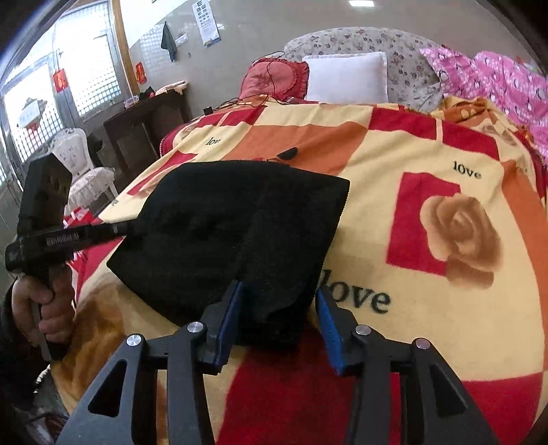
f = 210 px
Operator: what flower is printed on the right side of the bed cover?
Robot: a brown rose
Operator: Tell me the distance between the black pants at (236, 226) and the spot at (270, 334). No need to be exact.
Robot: 7 centimetres
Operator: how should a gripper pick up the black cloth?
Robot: pinch a bit of the black fabric gently and lift slowly so it doesn't drag the bedding along.
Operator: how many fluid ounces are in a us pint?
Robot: 16 fluid ounces
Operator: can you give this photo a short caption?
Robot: black cloth on a colorful bed
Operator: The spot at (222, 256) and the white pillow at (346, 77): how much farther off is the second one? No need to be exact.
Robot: 52 centimetres
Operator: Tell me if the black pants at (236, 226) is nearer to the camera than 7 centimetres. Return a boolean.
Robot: False
